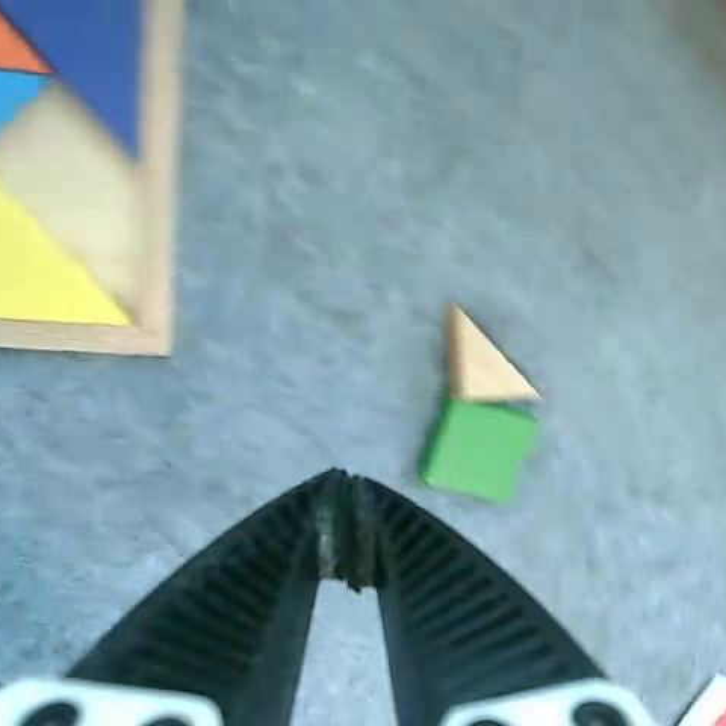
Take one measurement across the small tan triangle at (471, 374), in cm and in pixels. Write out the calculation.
Real span ≈ 2.5 cm
Opposite edges: (449, 395), (498, 350)
Span in the image = √((498 − 449)² + (395 − 350)²) = 67 px
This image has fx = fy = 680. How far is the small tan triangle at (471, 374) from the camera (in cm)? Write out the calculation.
Distance from the camera = focal length × real span / span in the image = 680 × 2.5 / 67 = 25.4 cm
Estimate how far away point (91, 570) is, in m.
0.26
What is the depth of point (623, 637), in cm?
29.1
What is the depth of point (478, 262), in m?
0.25
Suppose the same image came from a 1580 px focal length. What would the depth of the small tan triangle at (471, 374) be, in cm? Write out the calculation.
Distance from the camera = focal length × real span / span in the image = 1580 × 2.5 / 67 = 59.0 cm
